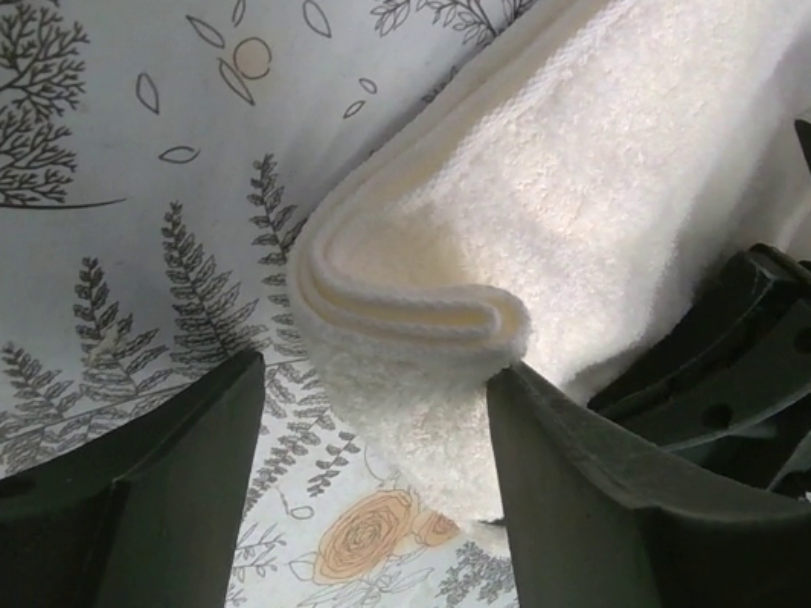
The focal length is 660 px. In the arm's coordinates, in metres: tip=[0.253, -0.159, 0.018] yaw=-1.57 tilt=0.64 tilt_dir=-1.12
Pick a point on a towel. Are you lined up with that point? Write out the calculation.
Towel: at (517, 240)
Where the gripper would land, going straight down: (372, 363)
Gap right in the picture ≈ 0.040 m
Gap up in the picture ≈ 0.019 m
Picture right, in the arm's axes = (cos(yaw), sin(yaw)) = (cos(-1.57), sin(-1.57)) = (0.001, -1.000)
Picture up, in the arm's axes = (-sin(yaw), cos(yaw)) = (1.000, 0.001)
Move = gap right · picture right + gap up · picture up = 0.040 · (0.001, -1.000) + 0.019 · (1.000, 0.001) = (0.019, -0.040) m
Goal = tip + move = (0.253, -0.159) + (0.019, -0.040) = (0.272, -0.199) m
Distance to move = √(0.019² + (-0.040)²) = 0.044 m
Lined up (within 0.02 m)? 0.044 ≥ 0.02, so no
